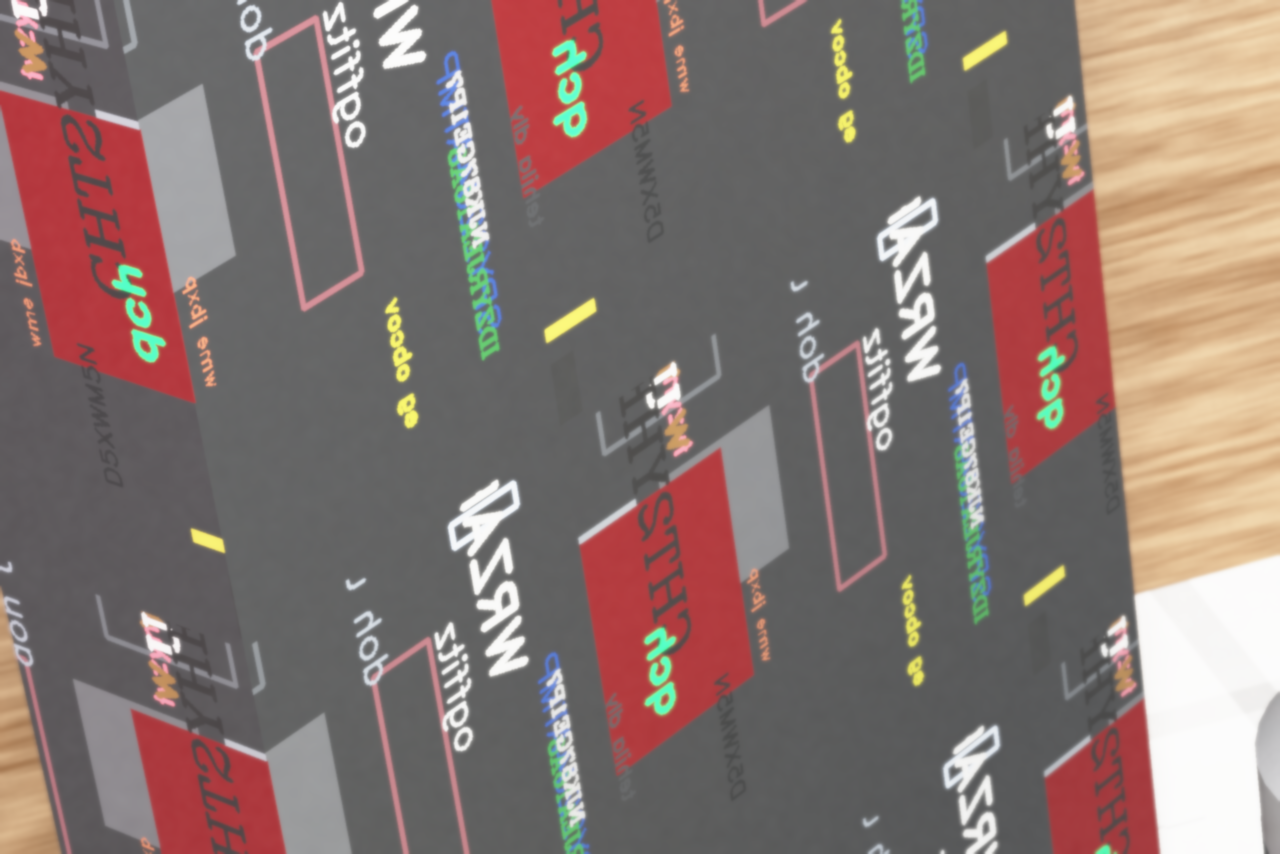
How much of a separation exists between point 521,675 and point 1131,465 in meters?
0.45

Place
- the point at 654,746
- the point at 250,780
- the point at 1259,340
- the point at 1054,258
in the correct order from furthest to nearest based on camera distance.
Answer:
the point at 1259,340 > the point at 1054,258 > the point at 654,746 > the point at 250,780

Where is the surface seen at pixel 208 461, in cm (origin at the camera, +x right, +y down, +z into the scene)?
(-5.7, 0.5, 67.3)

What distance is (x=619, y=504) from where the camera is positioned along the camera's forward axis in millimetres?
740

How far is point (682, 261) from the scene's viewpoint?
2.421ft

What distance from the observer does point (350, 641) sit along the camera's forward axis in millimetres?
702

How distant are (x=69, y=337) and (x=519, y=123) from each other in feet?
0.23

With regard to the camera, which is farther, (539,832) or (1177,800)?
(1177,800)

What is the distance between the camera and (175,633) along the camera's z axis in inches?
27.40

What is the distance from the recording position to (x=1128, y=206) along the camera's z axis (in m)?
1.13

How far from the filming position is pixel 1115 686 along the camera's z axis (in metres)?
0.85

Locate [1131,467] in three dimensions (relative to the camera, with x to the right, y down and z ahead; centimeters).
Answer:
(11.2, 0.9, 116.0)

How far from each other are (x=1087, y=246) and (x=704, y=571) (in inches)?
3.83

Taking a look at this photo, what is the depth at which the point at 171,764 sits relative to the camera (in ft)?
2.33

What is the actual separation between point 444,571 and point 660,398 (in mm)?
48

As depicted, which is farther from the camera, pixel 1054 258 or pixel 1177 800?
pixel 1177 800

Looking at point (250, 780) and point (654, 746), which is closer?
point (250, 780)

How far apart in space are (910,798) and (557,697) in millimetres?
94

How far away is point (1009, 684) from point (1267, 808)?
76 millimetres

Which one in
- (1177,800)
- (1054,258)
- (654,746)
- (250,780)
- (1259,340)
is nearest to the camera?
(250,780)

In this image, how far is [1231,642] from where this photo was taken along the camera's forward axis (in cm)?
97.5

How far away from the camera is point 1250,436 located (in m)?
1.17

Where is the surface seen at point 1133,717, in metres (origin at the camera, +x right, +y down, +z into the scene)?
(0.083, 0.049, 0.857)
